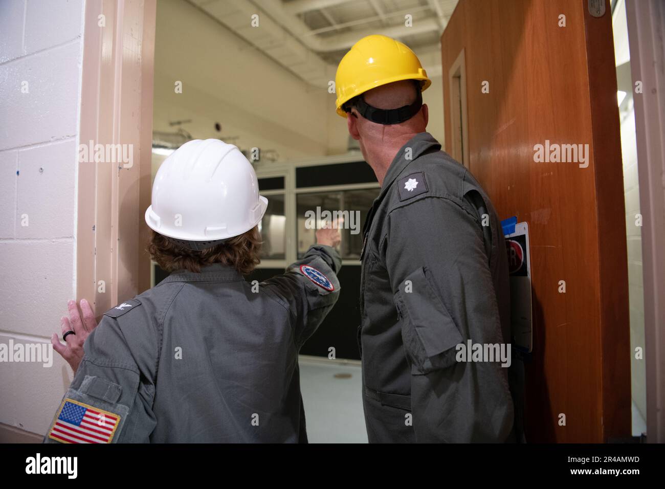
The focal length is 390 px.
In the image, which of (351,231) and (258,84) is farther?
(258,84)

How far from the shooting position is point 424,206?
74cm

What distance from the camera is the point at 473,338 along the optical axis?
2.24 feet

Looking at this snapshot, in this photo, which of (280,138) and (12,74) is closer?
(12,74)

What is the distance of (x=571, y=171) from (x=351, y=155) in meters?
2.96

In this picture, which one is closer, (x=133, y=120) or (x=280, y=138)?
(x=133, y=120)

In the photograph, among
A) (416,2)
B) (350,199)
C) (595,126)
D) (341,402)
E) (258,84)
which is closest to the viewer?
(595,126)

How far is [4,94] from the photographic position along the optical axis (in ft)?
3.87

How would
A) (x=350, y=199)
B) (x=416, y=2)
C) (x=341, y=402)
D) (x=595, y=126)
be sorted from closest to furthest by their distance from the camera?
(x=595, y=126)
(x=341, y=402)
(x=350, y=199)
(x=416, y=2)

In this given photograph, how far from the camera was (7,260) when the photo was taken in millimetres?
1158

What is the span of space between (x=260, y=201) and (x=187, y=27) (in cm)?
472

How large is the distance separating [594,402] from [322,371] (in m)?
3.00

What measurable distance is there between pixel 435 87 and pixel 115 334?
7201 mm

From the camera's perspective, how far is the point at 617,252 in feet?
2.37

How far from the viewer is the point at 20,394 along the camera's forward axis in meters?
1.14

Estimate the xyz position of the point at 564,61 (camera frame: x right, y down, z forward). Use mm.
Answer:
(472, -372, 792)

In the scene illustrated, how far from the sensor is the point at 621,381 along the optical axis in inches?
28.8

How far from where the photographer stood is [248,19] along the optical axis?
16.4 ft

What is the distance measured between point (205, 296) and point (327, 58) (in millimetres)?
6590

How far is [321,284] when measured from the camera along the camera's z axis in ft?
3.51

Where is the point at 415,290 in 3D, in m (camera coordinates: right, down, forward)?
(0.15, 0.08, 0.71)

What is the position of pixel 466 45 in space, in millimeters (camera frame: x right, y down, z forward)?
(464, -689, 1353)

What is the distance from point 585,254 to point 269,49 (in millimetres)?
5940
